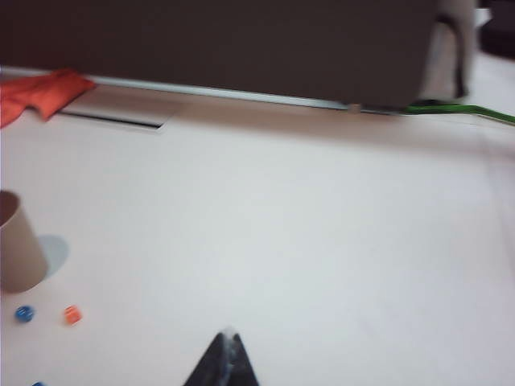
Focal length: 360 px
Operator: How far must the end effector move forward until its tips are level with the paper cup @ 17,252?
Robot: I'd say 21.0 centimetres.
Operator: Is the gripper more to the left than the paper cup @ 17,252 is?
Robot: Nope
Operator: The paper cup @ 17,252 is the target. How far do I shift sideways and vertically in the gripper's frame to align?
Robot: Move 23.7 centimetres to the left and 15.8 centimetres down.
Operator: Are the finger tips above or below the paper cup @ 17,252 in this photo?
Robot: In the photo, the finger tips are below the paper cup @ 17,252.
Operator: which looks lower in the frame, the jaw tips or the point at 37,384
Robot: In the frame, the point at 37,384 appears lower than the jaw tips.
